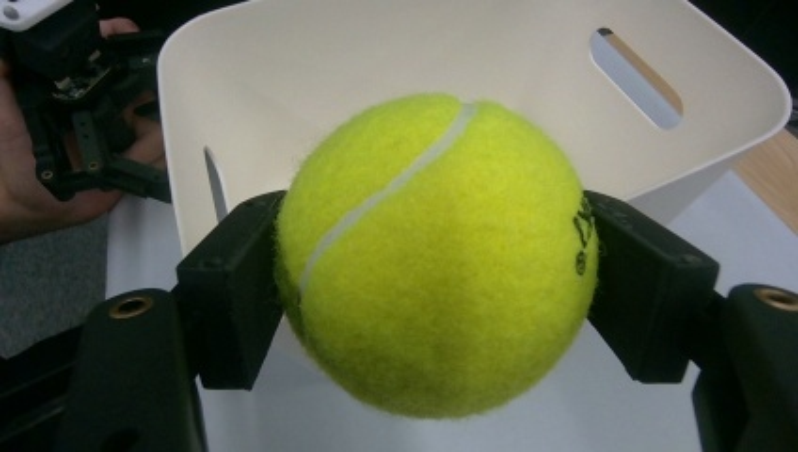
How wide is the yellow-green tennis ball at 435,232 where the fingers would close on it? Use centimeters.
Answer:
I'd estimate 6.3 cm.
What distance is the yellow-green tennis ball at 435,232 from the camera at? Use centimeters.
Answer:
The yellow-green tennis ball at 435,232 sits about 6.9 cm away.
